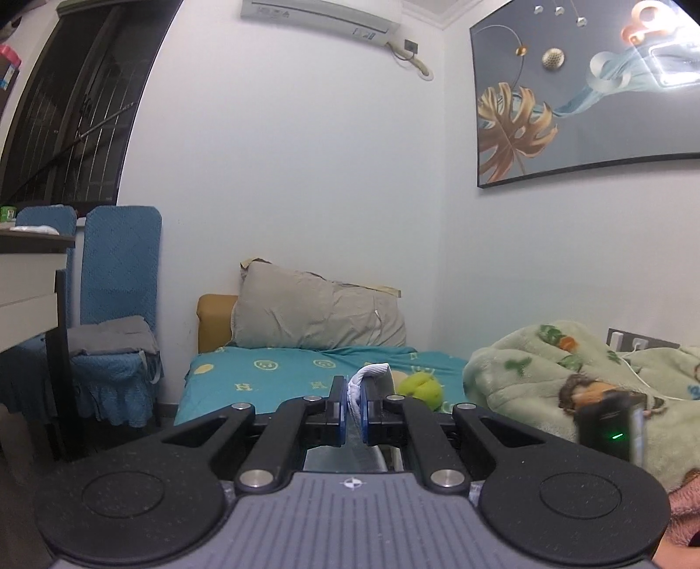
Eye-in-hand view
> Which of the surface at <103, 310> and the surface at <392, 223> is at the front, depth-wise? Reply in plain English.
In the comparison between the surface at <103, 310> and the surface at <392, 223>, the closer to the camera is the surface at <103, 310>.
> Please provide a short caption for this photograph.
Gripper in a bedroom
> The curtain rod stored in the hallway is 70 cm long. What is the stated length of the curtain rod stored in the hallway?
70 cm
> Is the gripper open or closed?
Closed or nearly closed
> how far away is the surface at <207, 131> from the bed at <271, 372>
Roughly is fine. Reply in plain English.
The bed at <271, 372> and the surface at <207, 131> are 41 inches apart.
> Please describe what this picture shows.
A black gripper is in the foreground of a white-walled room containing a bed with a teal sheet, a large grey pillow, a pale patterned blanket, blue-covered chairs, a framed picture and an air conditioner.
